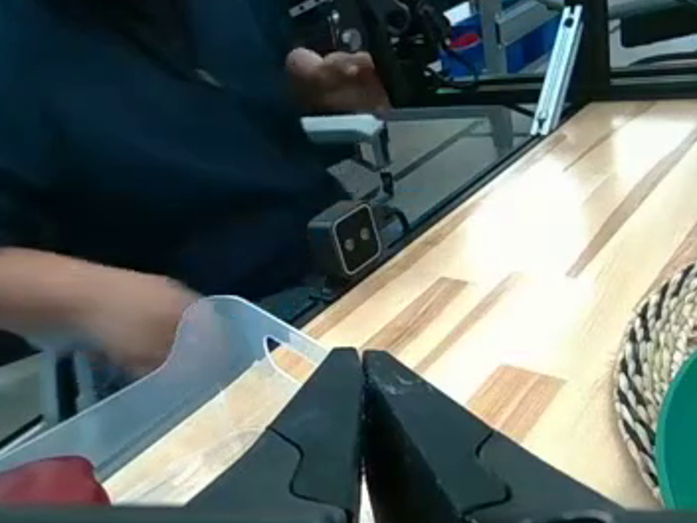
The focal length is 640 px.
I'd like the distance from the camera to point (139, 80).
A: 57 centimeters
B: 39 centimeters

A

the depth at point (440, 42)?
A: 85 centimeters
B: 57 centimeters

A

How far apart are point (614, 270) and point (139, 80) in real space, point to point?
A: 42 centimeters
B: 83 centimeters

A

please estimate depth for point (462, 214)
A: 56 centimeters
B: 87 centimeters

A

